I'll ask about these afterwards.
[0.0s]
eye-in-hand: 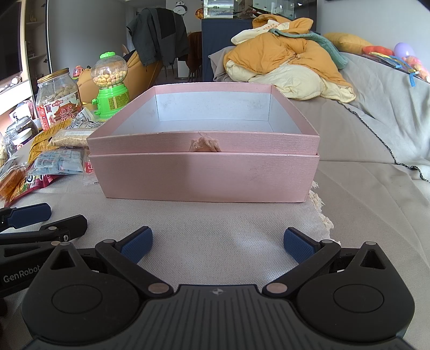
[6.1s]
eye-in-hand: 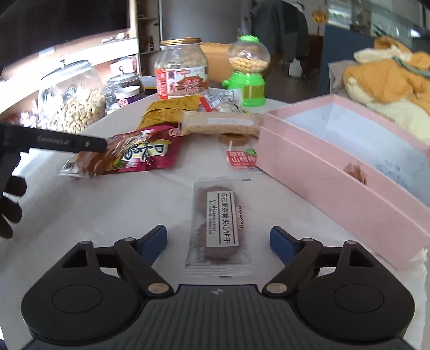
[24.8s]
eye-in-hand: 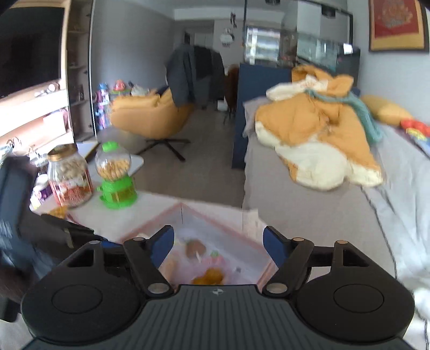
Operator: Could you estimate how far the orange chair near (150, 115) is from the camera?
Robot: 148.2 cm
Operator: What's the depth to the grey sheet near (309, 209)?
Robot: 58.3 cm
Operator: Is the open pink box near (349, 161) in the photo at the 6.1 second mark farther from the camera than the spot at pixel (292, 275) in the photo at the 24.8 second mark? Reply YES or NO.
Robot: YES
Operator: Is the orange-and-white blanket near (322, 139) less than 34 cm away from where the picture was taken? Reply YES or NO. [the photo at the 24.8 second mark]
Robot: NO
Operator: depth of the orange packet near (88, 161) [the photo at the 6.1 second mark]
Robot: 20.6 cm
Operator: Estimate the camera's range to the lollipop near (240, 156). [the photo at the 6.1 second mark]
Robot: 23.8 cm
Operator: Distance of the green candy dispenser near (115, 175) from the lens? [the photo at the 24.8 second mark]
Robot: 39.8 cm
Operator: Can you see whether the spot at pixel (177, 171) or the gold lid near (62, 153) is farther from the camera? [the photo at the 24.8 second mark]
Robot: the spot at pixel (177, 171)
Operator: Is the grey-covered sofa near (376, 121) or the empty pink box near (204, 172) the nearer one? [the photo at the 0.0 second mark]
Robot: the empty pink box
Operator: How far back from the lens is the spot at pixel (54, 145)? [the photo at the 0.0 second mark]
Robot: 22.8 cm
